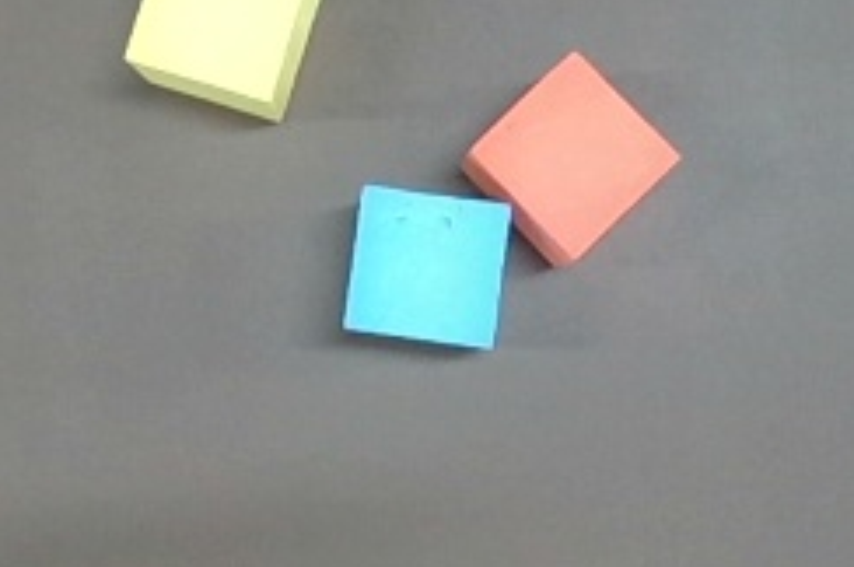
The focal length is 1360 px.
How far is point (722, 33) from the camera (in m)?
0.60
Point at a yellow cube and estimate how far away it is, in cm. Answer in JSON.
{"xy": [229, 12], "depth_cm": 54.5}
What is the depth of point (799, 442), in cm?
60.0
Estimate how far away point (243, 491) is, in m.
0.61
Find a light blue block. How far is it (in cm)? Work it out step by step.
Position in the image: (428, 250)
Edge pixels: (355, 258), (501, 278)
Span in pixels = √((501 − 355)² + (278 − 258)²) = 147 px
Actual span ≈ 5.9 cm
Distance = focal length × actual span / span in pixels = 1360 × 5.9 / 147 = 54.6 cm
